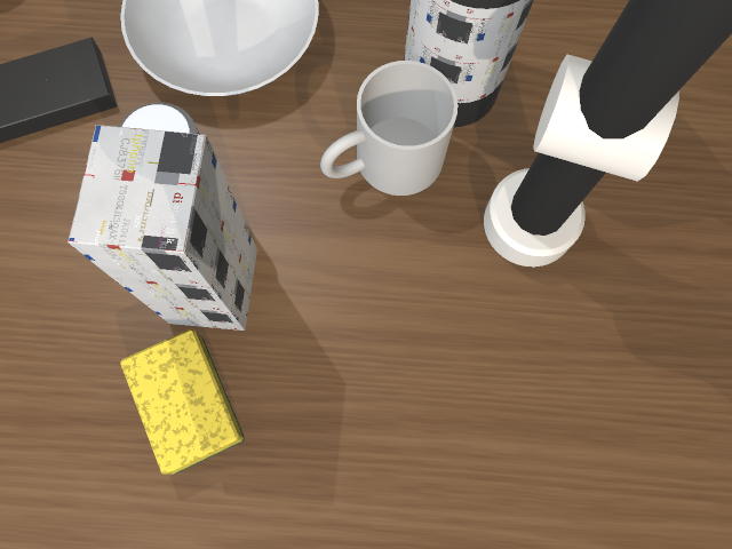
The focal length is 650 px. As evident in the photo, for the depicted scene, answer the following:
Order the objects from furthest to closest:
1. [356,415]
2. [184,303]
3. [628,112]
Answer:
[356,415] > [184,303] > [628,112]

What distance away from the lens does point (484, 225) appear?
21.58 inches

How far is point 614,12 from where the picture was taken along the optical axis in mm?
618

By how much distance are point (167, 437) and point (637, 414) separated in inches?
14.05

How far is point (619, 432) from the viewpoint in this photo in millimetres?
505

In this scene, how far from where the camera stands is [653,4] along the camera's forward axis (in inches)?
10.54

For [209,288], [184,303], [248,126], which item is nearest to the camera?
[209,288]

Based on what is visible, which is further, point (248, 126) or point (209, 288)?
point (248, 126)

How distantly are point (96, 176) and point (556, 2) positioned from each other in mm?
470

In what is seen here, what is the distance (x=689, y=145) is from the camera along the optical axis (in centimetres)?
57.8

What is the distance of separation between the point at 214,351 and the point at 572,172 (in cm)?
30.0

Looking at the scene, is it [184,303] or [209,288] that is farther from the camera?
[184,303]

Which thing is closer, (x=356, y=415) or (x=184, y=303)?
(x=184, y=303)

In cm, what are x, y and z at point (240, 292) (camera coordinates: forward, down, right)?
(49.2, 1.3, -9.4)

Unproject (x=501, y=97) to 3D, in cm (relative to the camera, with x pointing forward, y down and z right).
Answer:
(59.0, -15.9, 12.2)

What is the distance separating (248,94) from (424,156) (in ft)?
0.622

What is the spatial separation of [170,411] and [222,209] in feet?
0.535

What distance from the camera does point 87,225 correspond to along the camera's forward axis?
34.2cm

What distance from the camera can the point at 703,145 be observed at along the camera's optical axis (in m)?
0.579

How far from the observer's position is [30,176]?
561 millimetres

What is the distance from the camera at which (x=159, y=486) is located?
1.604ft

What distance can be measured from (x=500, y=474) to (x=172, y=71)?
0.436 metres

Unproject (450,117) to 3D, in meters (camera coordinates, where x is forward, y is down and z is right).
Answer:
(0.511, -0.123, 0.066)
